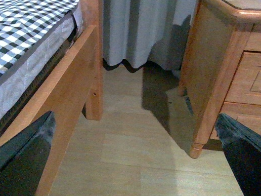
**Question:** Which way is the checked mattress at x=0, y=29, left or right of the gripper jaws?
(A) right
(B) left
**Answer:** B

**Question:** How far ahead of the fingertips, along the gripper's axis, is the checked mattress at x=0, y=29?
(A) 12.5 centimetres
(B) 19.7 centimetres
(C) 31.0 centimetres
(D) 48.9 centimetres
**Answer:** B

